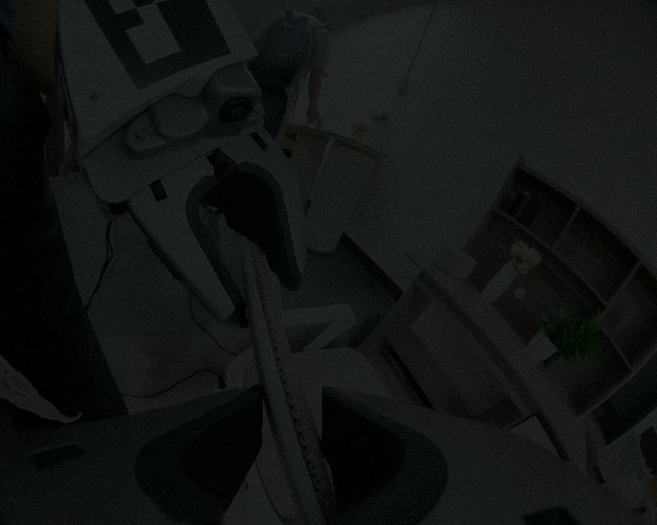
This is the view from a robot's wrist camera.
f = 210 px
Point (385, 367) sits 49 in from the camera.
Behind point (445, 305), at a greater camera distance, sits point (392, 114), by 28 in.
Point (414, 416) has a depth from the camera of 3 in.
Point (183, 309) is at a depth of 26 in.
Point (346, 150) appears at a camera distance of 47 in.
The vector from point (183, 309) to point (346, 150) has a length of 46 in.
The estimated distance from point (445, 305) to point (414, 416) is 30 in.
